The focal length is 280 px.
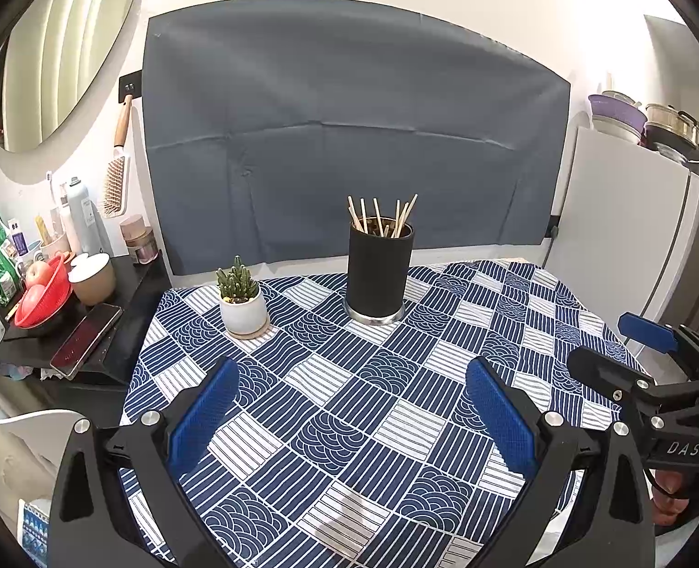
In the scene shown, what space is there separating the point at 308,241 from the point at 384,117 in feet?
1.071

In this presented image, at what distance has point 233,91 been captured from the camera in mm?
415

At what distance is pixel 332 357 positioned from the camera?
0.423 metres

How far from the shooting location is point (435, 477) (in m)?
0.261

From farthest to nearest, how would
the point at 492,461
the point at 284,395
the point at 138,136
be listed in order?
1. the point at 138,136
2. the point at 284,395
3. the point at 492,461

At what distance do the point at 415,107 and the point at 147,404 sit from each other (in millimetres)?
743

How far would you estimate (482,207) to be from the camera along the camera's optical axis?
70.5 cm

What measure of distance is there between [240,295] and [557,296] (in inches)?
28.05

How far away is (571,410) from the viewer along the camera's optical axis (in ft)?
1.036

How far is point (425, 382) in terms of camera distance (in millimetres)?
389

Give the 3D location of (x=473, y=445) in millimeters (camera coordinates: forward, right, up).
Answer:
(295, 160, -209)

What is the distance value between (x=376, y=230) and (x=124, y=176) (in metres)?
0.487

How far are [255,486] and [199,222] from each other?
1.699ft

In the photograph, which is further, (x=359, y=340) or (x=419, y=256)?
(x=419, y=256)

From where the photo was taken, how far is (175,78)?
0.361 m

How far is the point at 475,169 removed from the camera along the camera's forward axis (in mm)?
635

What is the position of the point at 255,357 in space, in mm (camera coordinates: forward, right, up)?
(410, -145, -115)

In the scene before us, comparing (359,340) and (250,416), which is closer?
(250,416)

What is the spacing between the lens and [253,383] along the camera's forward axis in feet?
1.214

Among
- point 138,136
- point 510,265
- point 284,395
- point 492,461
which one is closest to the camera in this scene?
point 492,461

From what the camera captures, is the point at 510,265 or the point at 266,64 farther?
the point at 510,265

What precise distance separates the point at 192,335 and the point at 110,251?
360mm

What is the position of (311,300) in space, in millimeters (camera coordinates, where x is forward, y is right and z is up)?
(542, -73, -32)
